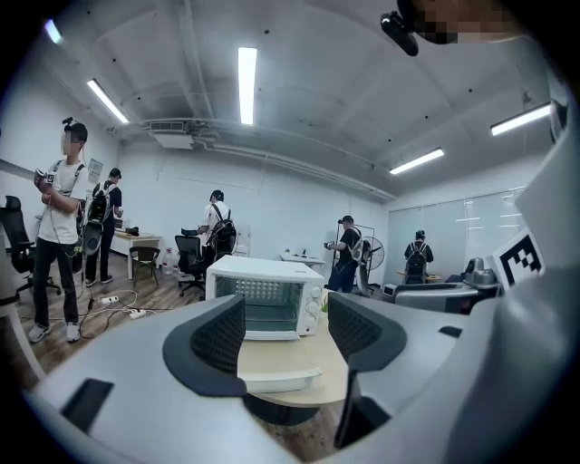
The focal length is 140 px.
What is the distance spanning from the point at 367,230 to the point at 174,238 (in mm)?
4738

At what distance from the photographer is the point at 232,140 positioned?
2.593 m

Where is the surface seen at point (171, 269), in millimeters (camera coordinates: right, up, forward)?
(-2410, -843, 2256)

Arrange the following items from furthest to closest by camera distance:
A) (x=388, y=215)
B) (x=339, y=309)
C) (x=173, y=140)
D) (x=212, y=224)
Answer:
1. (x=388, y=215)
2. (x=173, y=140)
3. (x=212, y=224)
4. (x=339, y=309)

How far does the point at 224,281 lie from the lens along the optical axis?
1.767 ft

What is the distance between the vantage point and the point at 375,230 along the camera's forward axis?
370.0cm

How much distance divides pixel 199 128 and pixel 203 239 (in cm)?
235.3

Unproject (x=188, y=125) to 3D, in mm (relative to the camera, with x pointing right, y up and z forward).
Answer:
(-1998, 2086, 1982)

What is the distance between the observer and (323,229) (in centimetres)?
332.7

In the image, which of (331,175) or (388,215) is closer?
(331,175)

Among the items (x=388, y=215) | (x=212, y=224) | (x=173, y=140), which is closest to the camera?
(x=212, y=224)

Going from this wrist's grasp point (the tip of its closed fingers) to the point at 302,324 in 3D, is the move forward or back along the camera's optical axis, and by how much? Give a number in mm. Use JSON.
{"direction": "forward", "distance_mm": 351}

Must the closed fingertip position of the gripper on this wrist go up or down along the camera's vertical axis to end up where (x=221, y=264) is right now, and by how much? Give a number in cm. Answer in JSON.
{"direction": "down", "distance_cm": 7.9}

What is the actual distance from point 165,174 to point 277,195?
278.7 centimetres

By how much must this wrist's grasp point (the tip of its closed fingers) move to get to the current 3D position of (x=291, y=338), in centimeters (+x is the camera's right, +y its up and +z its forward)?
(0.3, -36.2, 32.5)

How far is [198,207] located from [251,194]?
1.230m

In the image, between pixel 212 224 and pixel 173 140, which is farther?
pixel 173 140

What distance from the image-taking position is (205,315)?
0.058m

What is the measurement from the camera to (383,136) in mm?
2480

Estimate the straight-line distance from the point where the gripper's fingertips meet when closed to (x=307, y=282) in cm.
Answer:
39.1

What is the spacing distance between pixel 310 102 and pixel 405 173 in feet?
10.735

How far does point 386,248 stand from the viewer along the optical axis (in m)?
3.615

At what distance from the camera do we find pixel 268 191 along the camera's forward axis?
121.24 inches

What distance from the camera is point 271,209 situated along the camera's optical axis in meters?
3.067

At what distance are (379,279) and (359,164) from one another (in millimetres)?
3346

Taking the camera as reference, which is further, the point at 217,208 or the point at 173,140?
the point at 173,140

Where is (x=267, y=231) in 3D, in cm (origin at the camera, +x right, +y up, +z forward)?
(-45.8, -5.8, 301.3)
